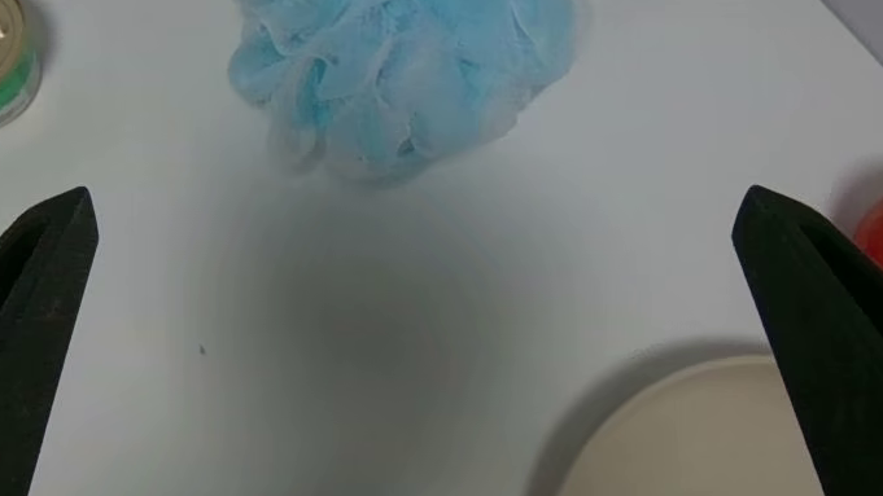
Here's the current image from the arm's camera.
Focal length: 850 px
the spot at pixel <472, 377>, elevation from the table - 0.0 centimetres
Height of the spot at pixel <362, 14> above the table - 10.2 centimetres
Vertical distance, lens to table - 35.1 centimetres
